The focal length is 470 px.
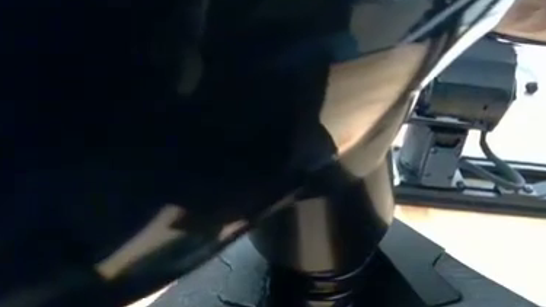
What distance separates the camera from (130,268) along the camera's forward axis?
6.3 cm

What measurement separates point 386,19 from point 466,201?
0.431 m

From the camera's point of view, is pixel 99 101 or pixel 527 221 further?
pixel 527 221

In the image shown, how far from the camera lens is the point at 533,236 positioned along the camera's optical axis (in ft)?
1.412

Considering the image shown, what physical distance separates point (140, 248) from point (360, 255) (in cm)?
3.7

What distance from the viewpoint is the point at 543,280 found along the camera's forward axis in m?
0.389

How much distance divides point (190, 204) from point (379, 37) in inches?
1.30

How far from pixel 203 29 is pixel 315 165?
2.4cm

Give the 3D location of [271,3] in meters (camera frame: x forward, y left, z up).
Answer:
(0.056, 0.000, 0.018)

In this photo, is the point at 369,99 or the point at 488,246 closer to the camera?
the point at 369,99

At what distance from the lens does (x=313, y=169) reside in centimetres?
6.6

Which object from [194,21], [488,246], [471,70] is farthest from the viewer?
[488,246]

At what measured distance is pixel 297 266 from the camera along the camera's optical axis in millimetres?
80

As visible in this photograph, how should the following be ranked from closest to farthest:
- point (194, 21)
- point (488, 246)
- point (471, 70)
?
point (194, 21) → point (471, 70) → point (488, 246)

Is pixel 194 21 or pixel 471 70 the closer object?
pixel 194 21

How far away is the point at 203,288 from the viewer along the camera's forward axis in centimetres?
6.4

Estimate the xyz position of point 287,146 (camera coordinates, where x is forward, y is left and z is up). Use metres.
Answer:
(0.063, -0.002, 0.001)

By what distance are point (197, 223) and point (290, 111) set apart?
1.9 cm

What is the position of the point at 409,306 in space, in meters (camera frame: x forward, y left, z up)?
(0.063, -0.018, -0.020)

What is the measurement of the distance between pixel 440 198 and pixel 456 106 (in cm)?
10.2

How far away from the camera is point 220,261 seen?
7.2cm

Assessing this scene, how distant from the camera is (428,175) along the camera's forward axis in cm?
43.7

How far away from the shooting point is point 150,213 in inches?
2.40
